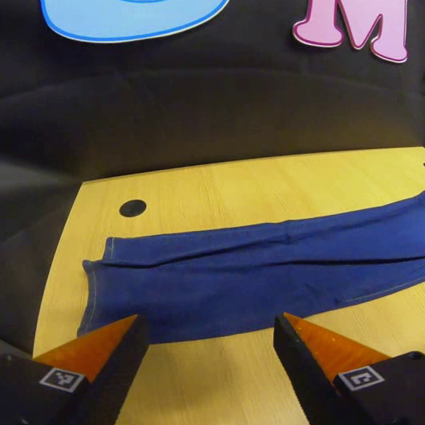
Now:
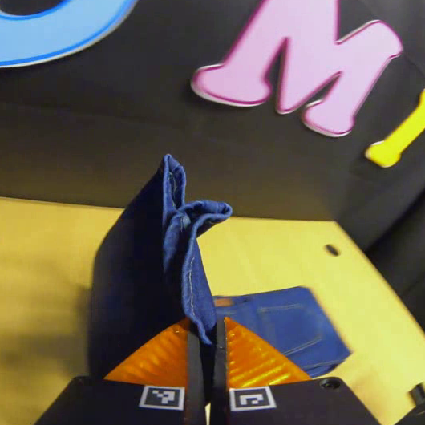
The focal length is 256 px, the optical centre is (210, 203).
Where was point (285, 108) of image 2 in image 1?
[357, 45]
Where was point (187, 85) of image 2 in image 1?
[291, 37]
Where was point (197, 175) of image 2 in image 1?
[313, 112]
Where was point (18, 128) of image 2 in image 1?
[157, 94]
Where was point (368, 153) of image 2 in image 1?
out of view
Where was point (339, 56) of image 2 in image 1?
[374, 4]
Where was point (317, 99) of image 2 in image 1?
[375, 36]
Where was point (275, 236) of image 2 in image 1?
[382, 162]
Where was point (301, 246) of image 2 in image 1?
[405, 166]
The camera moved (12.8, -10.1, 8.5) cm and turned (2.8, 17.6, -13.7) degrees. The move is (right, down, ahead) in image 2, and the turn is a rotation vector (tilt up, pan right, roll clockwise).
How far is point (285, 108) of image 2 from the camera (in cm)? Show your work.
In image 1: (357, 45)
Lens distortion: too large to triangulate
Estimated depth ≈ 37.6 cm
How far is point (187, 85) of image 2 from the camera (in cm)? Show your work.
In image 1: (291, 37)
Lens distortion: too large to triangulate
Estimated depth ≈ 31.2 cm
